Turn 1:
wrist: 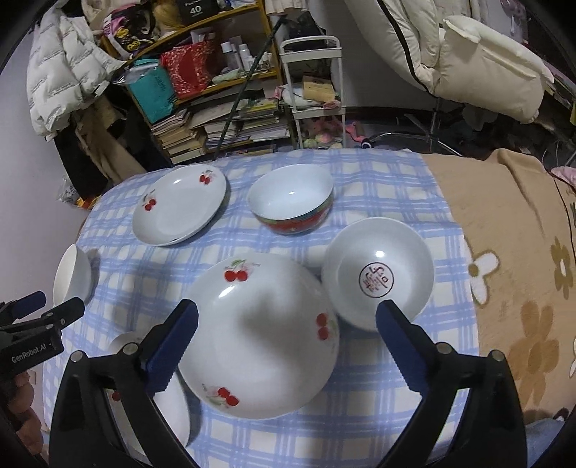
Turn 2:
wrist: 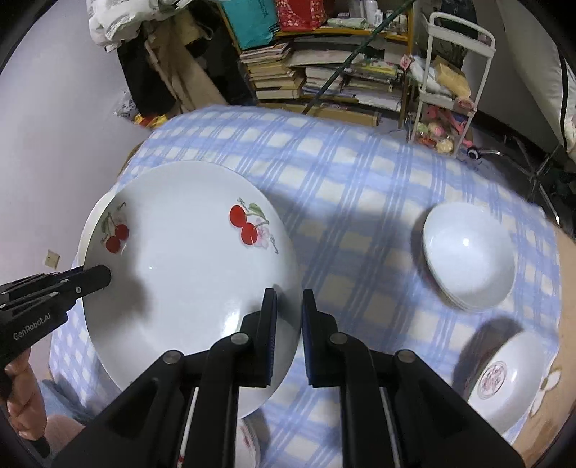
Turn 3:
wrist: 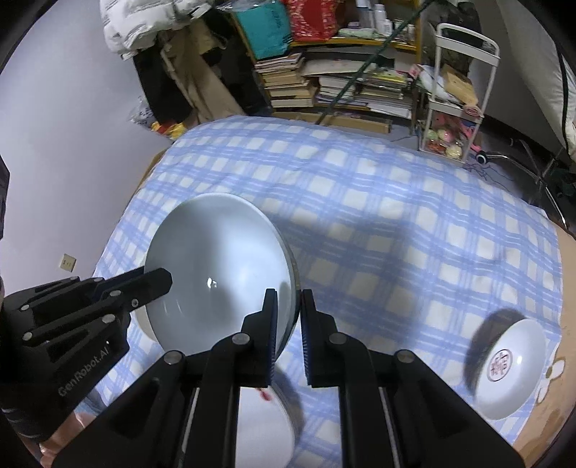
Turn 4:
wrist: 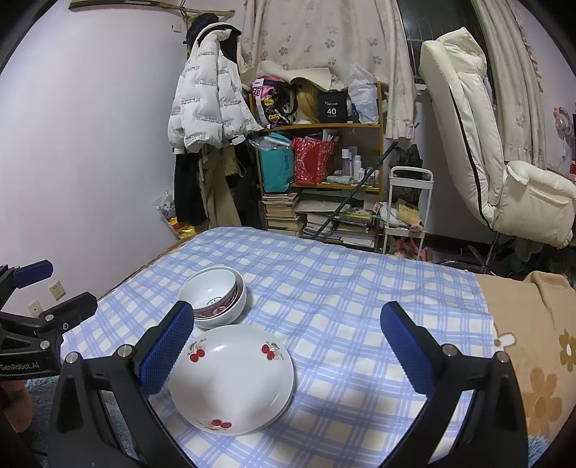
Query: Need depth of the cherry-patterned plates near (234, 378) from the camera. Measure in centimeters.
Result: 28.0
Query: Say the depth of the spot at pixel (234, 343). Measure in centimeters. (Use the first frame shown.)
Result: 23.2
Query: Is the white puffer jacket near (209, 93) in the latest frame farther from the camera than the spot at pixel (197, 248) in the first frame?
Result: Yes.
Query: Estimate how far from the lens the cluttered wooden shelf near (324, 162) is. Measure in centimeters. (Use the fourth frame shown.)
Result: 110.0
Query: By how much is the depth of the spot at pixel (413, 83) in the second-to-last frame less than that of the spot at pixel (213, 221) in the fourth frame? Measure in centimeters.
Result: 73.7
